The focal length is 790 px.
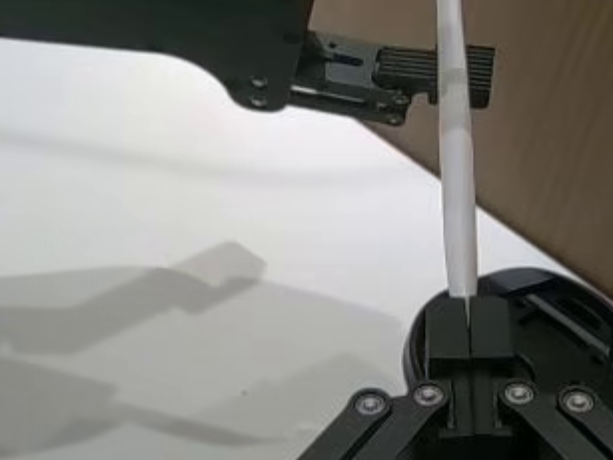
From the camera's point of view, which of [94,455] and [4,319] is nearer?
[94,455]

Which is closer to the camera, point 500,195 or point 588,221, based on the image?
point 588,221

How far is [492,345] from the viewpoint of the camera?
15.9cm

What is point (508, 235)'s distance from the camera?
0.50 metres

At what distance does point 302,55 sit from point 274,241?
234mm

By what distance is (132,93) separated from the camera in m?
0.58

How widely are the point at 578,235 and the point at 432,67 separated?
0.26m

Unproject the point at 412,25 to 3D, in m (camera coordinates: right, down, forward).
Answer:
(0.072, -0.139, 0.523)

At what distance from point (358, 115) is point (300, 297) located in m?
0.19

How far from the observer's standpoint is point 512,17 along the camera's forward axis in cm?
46.1

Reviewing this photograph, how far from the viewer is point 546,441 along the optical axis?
0.449ft

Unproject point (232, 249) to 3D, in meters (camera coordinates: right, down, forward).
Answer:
(-0.041, 0.011, 0.456)

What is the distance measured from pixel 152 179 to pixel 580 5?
0.904 ft

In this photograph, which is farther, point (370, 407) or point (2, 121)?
point (2, 121)

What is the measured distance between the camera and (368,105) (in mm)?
254

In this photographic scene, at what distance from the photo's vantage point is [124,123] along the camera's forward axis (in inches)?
21.43

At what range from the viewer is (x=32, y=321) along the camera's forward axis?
39.6 centimetres

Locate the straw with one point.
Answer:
(456, 145)
